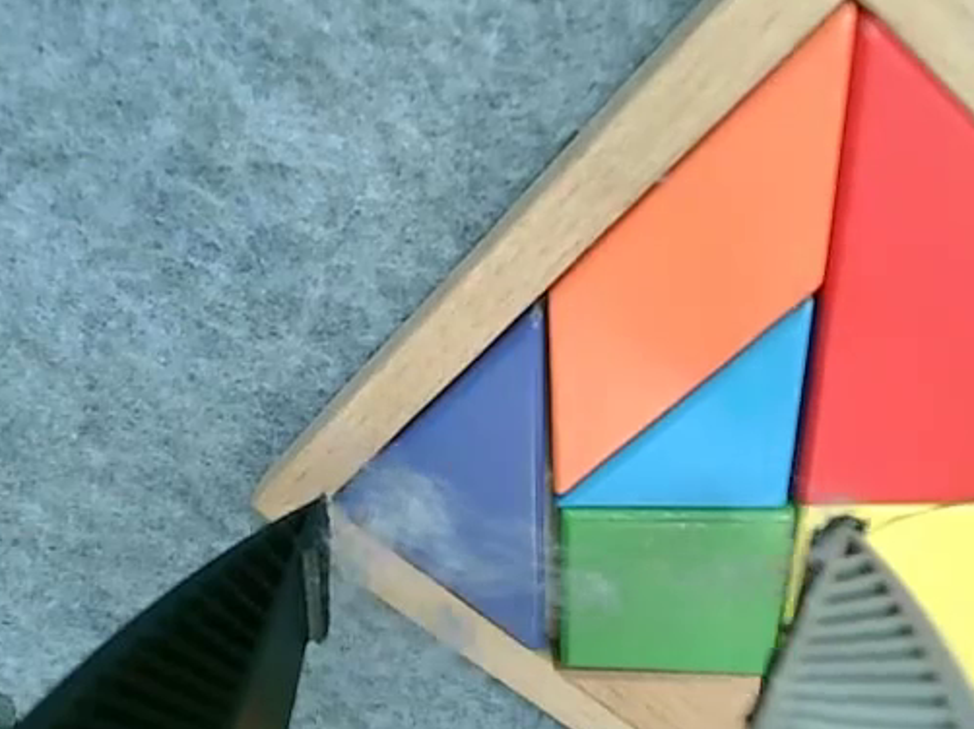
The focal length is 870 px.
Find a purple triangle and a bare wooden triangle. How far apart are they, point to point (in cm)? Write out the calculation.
Purple triangle: at (476, 487), depth ~ 14.2 cm
Bare wooden triangle: at (689, 712), depth ~ 16.2 cm
Difference across the image ~ 6.0 cm
Depth difference = 16.2 - 14.2 = 2.0 cm
Straight-line distance = sqrt(difference across the image**2 + depth difference**2) = sqrt(6.0**2 + 2.0**2) = 6.3 cm
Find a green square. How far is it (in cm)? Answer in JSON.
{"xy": [670, 584], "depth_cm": 14.6}
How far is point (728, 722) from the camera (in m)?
0.16
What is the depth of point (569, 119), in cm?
12.0
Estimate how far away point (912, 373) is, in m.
0.12
